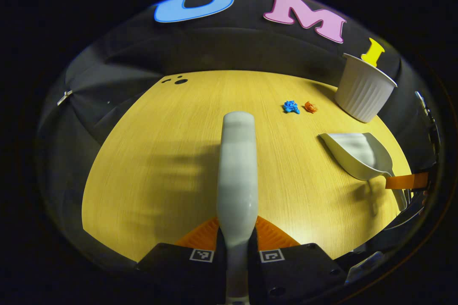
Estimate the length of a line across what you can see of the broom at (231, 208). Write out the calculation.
Physical span ≈ 3.4 cm
Endpoints: (216, 208), (258, 208)
Apparent span = 258 - 216 = 42 px
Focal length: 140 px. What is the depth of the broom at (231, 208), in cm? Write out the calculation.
Distance from the camera = focal length · physical span / apparent span = 140 · 3.4 / 42 = 11.3 cm
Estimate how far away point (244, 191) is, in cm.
10.4
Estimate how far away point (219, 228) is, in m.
0.108
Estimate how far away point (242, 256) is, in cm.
8.6
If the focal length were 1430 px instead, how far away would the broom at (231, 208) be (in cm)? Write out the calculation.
Distance from the camera = focal length · physical span / apparent span = 1430 · 3.4 / 42 = 115.8 cm
